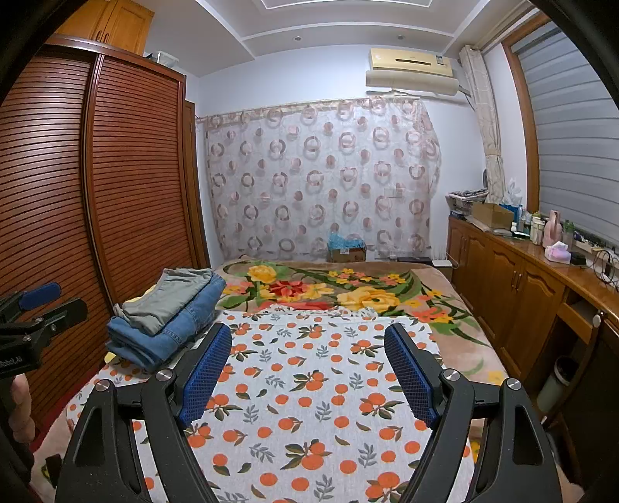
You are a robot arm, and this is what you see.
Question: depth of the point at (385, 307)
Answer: 107.1 centimeters.

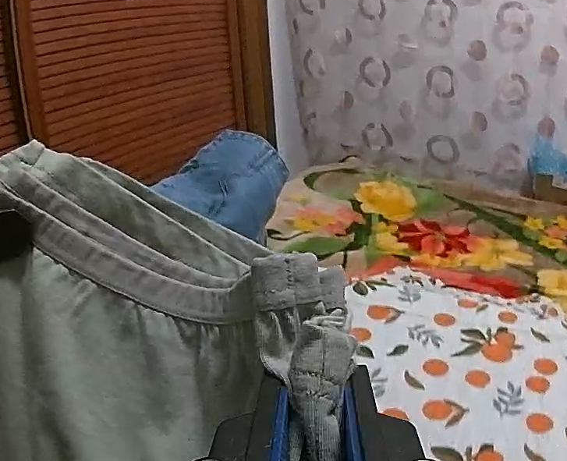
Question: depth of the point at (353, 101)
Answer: 226.3 centimeters.

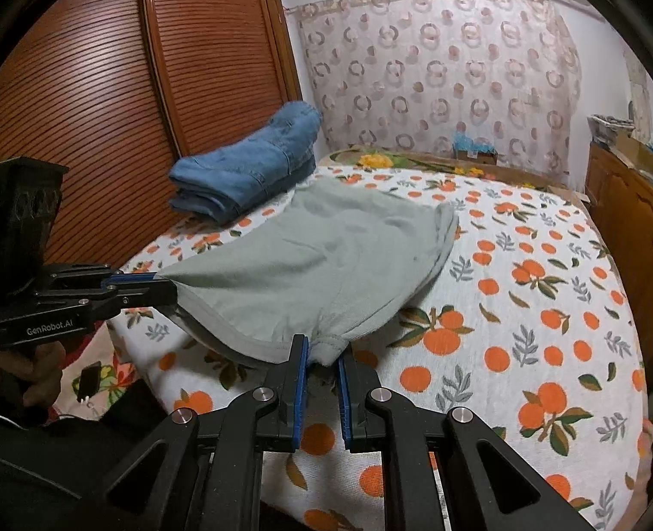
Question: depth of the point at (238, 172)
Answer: 37.3 centimeters.

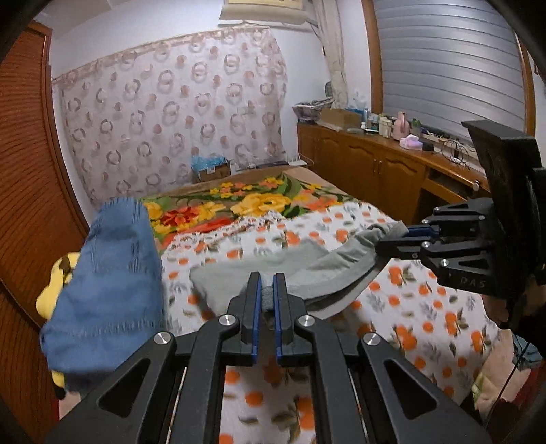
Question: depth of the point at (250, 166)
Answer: 203.4 centimeters.

